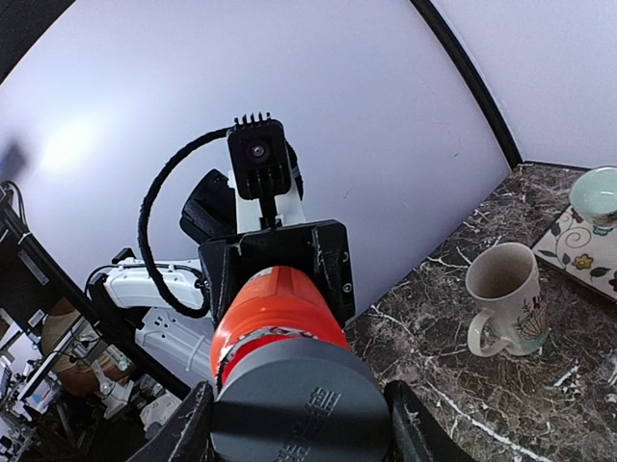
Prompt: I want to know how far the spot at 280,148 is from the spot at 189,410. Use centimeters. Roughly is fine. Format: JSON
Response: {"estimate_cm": 16}

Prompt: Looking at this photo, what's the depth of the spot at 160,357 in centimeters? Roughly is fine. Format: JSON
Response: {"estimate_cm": 69}

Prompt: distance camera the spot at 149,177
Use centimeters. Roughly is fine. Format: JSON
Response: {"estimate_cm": 59}

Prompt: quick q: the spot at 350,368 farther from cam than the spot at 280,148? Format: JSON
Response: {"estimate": false}

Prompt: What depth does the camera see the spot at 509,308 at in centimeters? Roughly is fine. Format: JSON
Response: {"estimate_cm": 31}

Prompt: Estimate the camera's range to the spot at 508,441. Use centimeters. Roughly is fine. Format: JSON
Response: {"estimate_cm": 28}

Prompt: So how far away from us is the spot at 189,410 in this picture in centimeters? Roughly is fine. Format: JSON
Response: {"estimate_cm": 7}

